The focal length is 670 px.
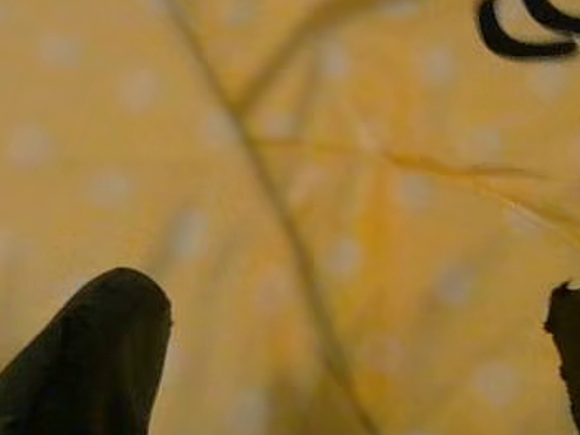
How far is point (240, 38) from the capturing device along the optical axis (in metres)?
0.185

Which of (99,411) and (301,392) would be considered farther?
(301,392)

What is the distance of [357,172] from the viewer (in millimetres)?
170

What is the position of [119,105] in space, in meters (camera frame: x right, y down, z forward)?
(-0.043, -0.028, 0.170)

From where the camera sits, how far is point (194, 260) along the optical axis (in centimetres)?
15.5

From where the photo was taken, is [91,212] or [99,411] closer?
[99,411]

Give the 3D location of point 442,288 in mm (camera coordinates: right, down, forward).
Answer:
(37, 17, 160)

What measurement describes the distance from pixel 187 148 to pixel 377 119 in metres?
0.050

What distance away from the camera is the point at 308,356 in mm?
151

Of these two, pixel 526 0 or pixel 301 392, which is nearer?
pixel 301 392

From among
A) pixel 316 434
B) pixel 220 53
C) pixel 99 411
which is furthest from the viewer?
pixel 220 53

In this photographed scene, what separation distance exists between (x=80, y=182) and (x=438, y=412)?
0.331 ft

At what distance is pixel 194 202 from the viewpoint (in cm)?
16.1

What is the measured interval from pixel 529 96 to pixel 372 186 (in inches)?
1.98

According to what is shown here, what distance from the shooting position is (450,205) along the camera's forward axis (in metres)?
0.167

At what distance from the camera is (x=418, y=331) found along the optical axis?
0.514ft

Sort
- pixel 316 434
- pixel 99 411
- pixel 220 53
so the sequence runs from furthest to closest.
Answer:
pixel 220 53
pixel 316 434
pixel 99 411

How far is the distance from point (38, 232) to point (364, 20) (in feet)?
0.340

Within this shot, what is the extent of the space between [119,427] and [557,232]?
0.126 m

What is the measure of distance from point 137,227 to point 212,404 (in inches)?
1.76

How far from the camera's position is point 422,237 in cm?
16.4

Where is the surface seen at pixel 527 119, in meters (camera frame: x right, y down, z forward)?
(0.063, -0.026, 0.174)

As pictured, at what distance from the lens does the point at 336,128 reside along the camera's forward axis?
175 mm
